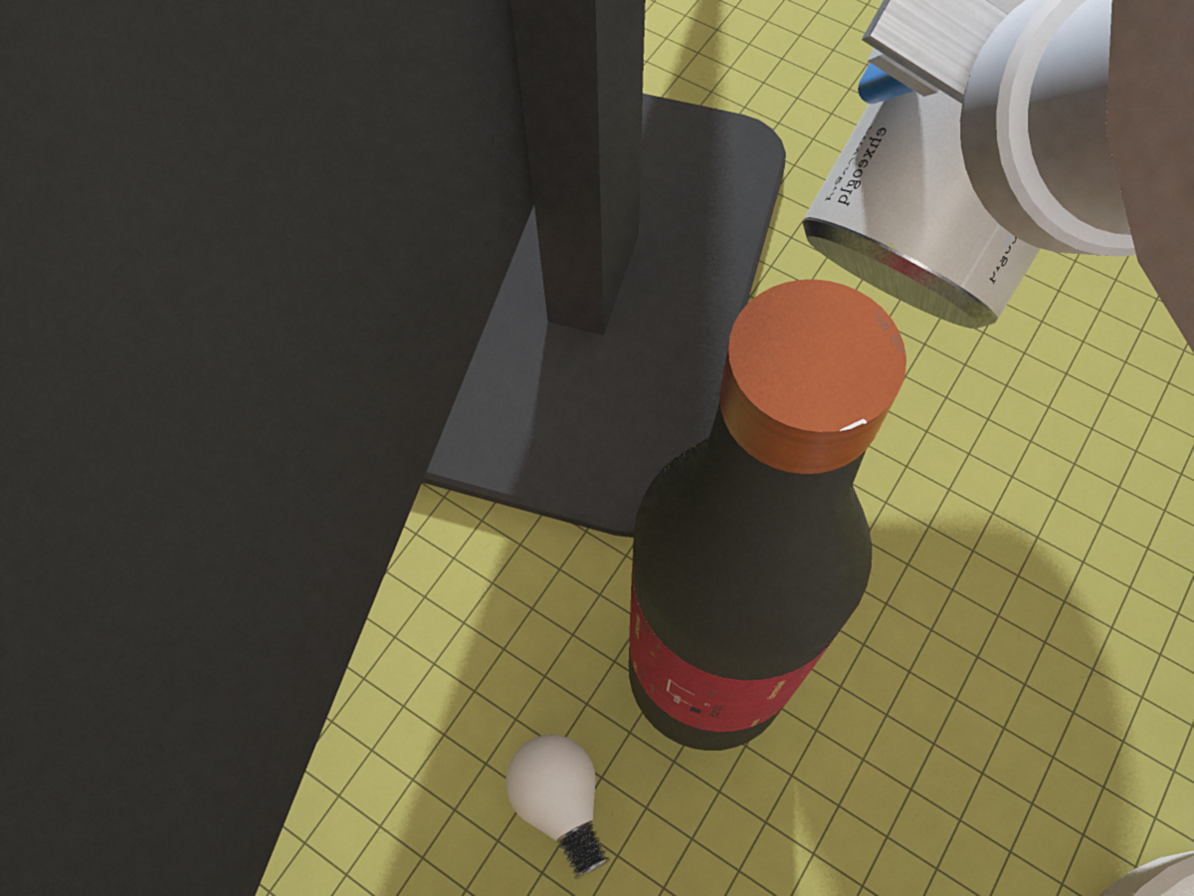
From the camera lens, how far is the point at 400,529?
0.317 metres

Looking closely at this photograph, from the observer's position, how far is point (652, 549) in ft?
0.808

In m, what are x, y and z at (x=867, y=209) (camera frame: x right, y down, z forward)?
(0.086, -0.076, 0.324)

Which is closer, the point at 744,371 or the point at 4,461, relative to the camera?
the point at 4,461

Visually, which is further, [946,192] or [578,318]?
[578,318]

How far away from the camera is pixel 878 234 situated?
1.051 ft

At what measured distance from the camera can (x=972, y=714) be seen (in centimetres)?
37.3

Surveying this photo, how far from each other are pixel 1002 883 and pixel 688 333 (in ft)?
0.777

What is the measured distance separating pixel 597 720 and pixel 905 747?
11.2cm

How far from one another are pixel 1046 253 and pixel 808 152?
0.118 m

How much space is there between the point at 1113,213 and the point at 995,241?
0.257ft

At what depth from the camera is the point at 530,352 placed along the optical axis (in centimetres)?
43.1

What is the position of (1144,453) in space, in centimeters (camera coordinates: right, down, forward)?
(22.3, 0.2, 41.6)

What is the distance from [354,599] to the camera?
0.958 feet

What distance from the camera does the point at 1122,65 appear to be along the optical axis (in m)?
0.166

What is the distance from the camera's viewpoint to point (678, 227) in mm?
457

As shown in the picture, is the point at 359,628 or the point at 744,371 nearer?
the point at 744,371
